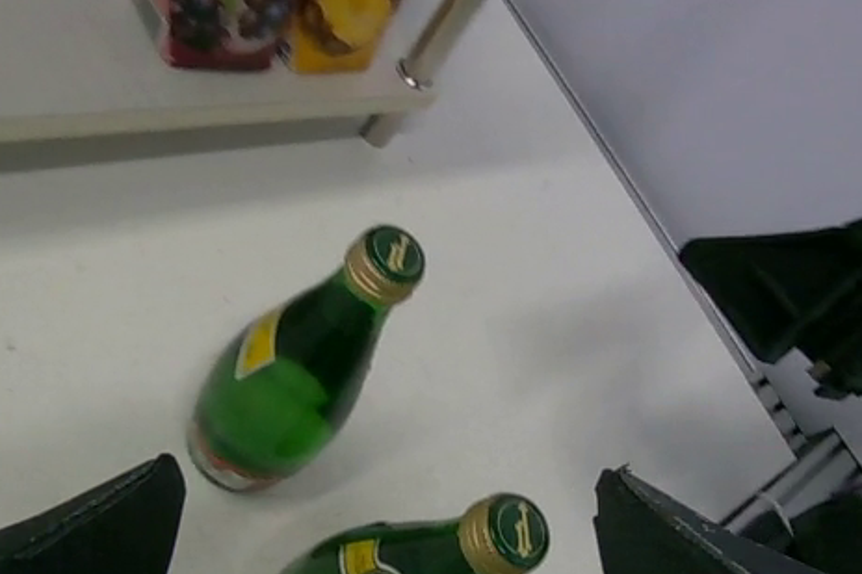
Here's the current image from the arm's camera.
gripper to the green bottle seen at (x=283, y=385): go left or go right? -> Pretty sure it's left.
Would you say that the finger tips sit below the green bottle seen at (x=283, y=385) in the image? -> Yes.
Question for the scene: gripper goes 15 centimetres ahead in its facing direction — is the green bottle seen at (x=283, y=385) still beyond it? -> no
